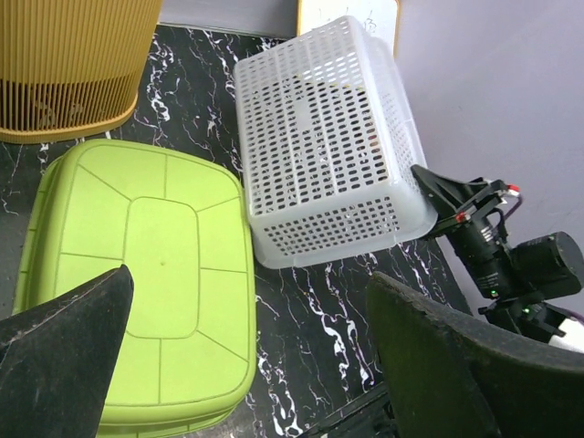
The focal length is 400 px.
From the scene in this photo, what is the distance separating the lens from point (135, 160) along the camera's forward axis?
463 millimetres

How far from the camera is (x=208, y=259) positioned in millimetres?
467

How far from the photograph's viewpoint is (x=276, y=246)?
534 mm

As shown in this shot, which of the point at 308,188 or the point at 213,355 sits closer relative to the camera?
the point at 213,355

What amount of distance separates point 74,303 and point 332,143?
1.408 ft

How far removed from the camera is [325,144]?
19.57 inches

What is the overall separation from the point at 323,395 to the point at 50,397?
549mm

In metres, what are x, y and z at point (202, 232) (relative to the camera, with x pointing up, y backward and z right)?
(-0.016, -0.477, -0.111)

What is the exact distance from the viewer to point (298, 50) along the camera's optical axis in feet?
1.86

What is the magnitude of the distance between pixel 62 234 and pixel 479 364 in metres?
0.41

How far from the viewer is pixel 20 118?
1.439 ft

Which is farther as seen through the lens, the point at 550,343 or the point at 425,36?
the point at 425,36

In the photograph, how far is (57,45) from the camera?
0.38 metres

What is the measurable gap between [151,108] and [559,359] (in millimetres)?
626

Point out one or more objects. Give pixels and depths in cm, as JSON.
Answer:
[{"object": "basket", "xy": [324, 136], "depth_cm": 50.2}, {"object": "table", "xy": [301, 333], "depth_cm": 59.8}]

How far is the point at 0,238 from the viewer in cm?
41.3

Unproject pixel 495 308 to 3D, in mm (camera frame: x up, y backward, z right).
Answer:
(-116, -530, 260)

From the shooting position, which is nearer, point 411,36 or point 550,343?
point 550,343
